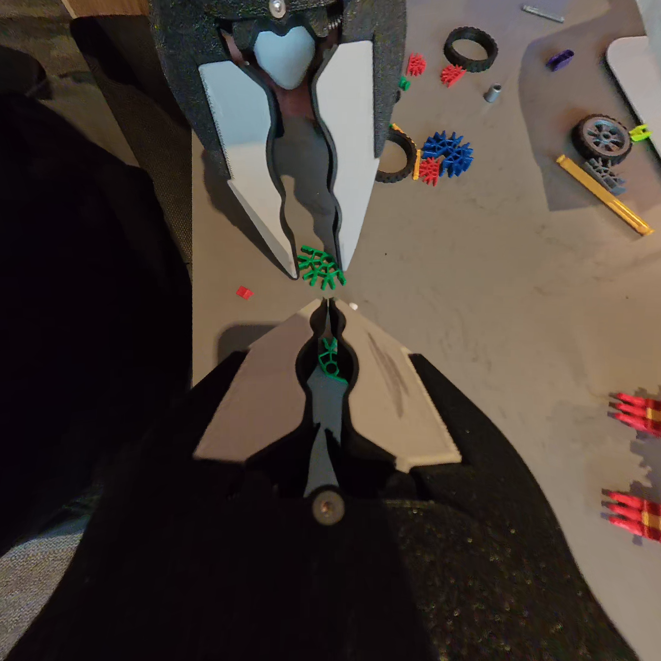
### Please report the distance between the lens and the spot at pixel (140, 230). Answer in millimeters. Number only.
226

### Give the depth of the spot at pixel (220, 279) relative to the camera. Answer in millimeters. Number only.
179

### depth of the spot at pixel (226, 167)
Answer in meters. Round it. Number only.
0.13

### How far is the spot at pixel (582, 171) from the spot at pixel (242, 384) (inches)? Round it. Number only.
11

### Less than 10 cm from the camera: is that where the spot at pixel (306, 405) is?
yep

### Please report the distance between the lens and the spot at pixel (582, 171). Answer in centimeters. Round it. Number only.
21

